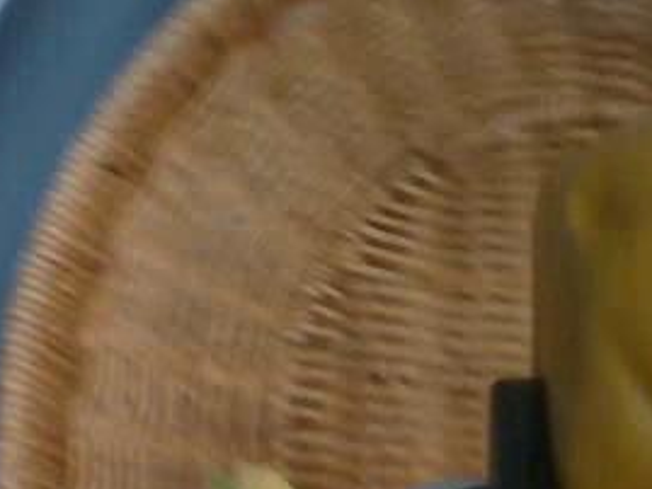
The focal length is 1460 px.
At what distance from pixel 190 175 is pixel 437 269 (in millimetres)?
71

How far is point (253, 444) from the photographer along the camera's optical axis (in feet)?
1.319

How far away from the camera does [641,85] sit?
0.384 metres

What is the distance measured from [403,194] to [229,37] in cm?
6.6

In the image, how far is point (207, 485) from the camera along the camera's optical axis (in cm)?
39.5

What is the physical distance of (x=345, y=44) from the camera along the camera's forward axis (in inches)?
15.45

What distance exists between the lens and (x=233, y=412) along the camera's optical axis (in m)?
0.403

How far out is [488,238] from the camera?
1.311 feet

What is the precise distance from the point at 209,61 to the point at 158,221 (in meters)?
0.044

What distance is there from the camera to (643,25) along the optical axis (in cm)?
37.6

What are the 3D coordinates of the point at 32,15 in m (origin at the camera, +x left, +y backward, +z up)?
(0.118, -0.610, 0.093)

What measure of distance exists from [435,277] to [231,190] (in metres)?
0.060

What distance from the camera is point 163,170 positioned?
0.388 meters

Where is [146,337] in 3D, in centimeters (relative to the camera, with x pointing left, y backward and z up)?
(4.6, -39.3, -2.4)

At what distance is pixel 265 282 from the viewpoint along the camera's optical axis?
40.6 cm

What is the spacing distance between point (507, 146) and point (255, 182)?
70mm

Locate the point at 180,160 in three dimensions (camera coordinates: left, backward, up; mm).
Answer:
(38, -390, 22)
